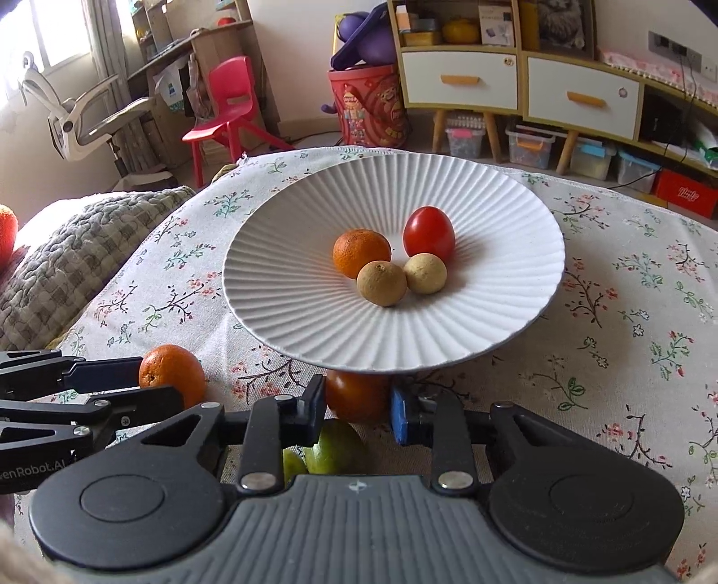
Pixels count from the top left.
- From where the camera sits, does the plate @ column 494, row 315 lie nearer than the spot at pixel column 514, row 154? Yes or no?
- yes
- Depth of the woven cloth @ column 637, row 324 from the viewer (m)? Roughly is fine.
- Roughly 0.16 meters.
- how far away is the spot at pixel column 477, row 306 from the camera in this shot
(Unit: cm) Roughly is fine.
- Around 16 centimeters.
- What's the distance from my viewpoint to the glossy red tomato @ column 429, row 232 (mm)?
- 195 millimeters or so.
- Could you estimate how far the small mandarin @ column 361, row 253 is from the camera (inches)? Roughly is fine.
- Maybe 8 inches.
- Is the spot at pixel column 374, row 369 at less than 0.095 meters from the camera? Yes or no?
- no
